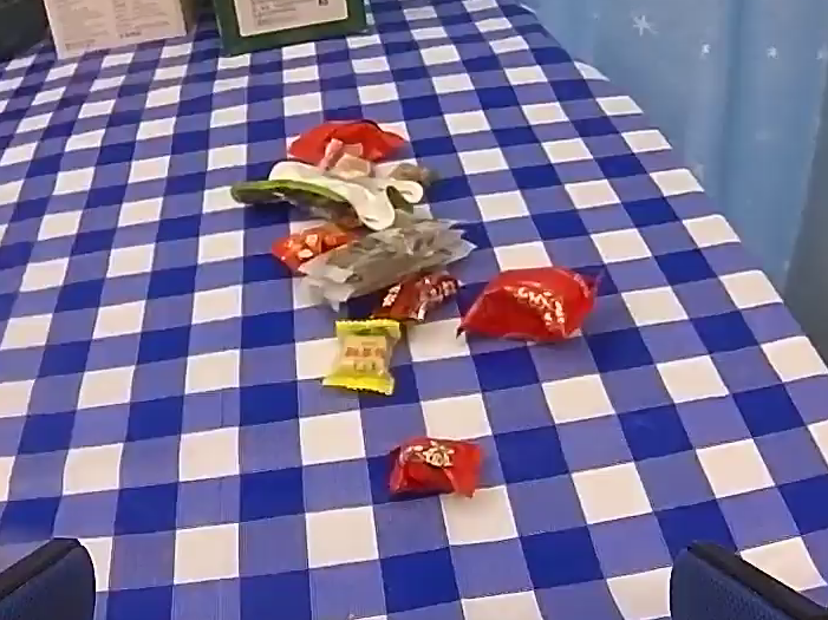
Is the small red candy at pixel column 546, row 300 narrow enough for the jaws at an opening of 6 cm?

Yes

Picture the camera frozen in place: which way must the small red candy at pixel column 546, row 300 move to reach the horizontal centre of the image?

Left

